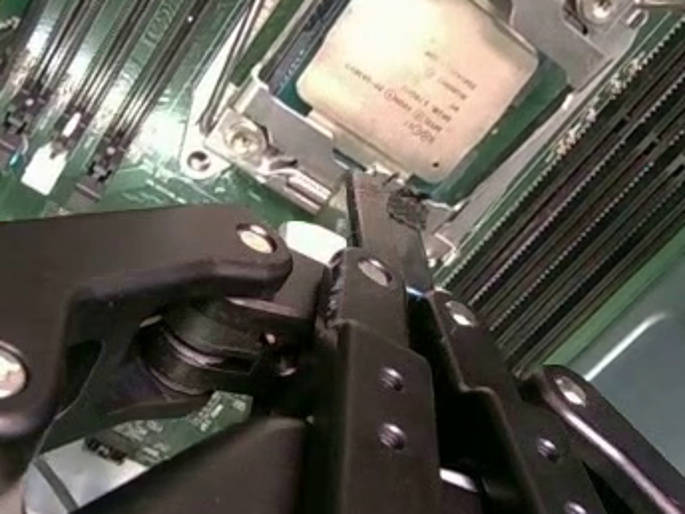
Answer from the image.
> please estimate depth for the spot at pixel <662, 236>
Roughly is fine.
Measured from the camera, the spot at pixel <662, 236> is 20 centimetres away.
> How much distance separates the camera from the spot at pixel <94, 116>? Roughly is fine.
The spot at pixel <94, 116> lies at roughly 18 centimetres from the camera.
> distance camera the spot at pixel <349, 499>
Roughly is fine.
Along the camera's viewing axis, the spot at pixel <349, 499> is 7 centimetres out.
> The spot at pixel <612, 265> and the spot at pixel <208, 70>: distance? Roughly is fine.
The estimated distance from the spot at pixel <208, 70> to the spot at pixel <612, 265> is 11 centimetres.
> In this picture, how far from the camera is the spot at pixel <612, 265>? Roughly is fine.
The depth at the spot at pixel <612, 265> is 21 centimetres.
